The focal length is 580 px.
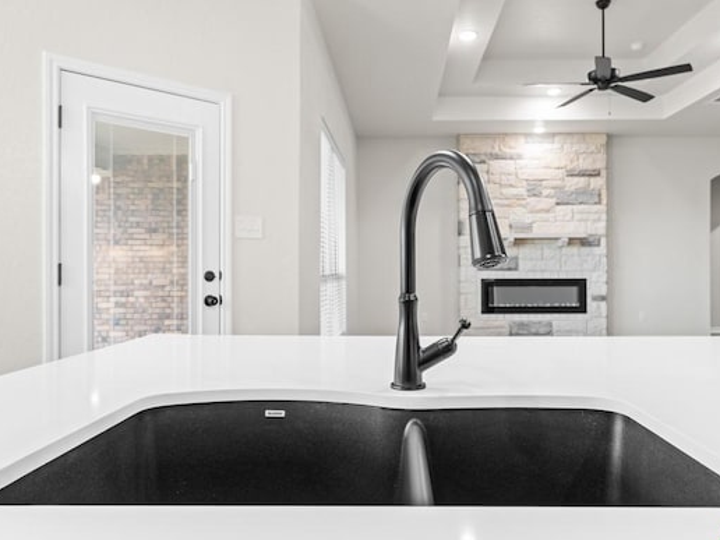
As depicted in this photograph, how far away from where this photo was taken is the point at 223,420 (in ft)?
2.90

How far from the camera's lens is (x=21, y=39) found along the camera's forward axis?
2518 mm

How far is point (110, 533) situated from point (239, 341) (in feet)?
3.54

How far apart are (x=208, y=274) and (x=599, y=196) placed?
202 inches

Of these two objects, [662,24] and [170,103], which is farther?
[662,24]

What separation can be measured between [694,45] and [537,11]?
1.35 m

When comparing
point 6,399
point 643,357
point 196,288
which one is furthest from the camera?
point 196,288

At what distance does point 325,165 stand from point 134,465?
370 cm

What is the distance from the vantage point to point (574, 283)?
6.65 m

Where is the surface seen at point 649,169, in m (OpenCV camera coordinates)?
(3.48, -1.21, 6.79)

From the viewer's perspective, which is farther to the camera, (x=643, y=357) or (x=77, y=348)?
(x=77, y=348)

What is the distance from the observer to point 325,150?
4356 mm

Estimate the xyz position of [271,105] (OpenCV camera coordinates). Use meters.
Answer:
(-0.45, -0.84, 3.01)

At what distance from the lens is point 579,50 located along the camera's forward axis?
5098 mm

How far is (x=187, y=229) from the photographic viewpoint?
292 centimetres

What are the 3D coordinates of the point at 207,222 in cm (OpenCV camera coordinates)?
(-76, -24, 295)

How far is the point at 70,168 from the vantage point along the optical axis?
2640mm

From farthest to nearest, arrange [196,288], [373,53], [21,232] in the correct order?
[373,53] > [196,288] > [21,232]

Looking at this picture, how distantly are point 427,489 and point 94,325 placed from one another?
2.39 meters

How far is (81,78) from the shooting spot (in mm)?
2680

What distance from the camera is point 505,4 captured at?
4110 millimetres

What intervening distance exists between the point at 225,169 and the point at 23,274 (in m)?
1.01

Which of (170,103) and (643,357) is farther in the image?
(170,103)
